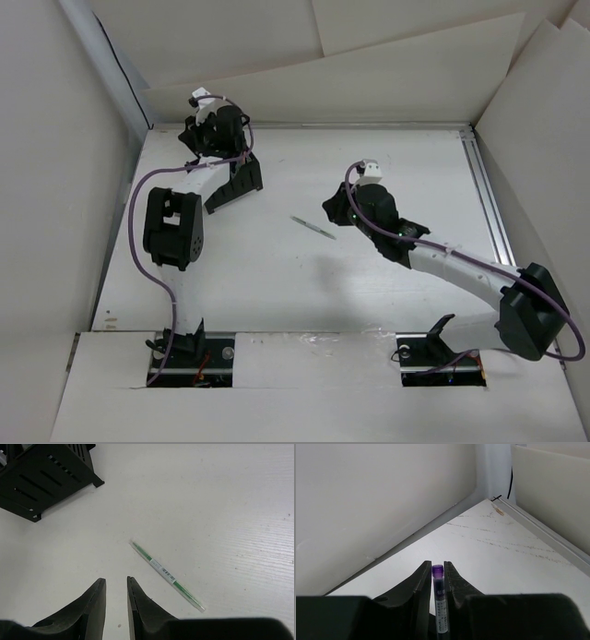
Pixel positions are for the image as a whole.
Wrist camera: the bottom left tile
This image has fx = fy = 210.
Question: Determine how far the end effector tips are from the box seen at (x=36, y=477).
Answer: around 11.4 inches

